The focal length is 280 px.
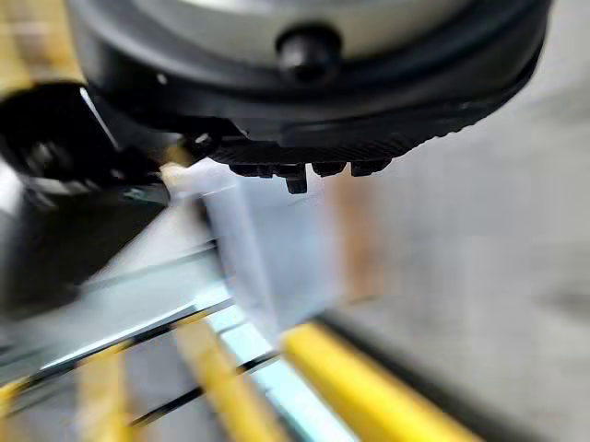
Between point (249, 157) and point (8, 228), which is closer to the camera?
point (249, 157)

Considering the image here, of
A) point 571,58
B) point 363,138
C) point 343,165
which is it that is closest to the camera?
point 363,138

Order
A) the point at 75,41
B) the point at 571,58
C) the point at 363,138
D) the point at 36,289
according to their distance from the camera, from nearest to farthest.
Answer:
the point at 75,41, the point at 363,138, the point at 36,289, the point at 571,58

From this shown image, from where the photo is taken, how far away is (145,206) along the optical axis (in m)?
0.133

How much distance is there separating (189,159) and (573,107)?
561 mm

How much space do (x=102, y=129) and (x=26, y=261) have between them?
2.97 inches

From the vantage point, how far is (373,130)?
6.6cm

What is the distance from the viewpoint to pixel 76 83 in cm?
10.4

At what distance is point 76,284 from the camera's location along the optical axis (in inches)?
6.07

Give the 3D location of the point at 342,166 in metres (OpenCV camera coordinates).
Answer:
(0.018, -0.024, 0.106)

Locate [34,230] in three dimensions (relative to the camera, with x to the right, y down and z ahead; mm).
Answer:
(-117, 0, 123)

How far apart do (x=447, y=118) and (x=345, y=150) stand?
0.027 m

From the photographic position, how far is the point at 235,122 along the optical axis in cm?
6.4

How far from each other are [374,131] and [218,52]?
0.038 metres

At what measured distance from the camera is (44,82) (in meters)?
0.115

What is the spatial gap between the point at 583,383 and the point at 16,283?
784mm

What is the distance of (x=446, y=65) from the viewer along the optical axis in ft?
0.169

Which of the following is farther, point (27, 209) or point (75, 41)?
point (27, 209)

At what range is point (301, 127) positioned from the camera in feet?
0.211

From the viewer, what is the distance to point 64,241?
129 mm

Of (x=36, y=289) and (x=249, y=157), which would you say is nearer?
(x=249, y=157)

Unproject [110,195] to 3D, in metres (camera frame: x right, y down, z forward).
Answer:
(-0.086, -0.016, 0.128)
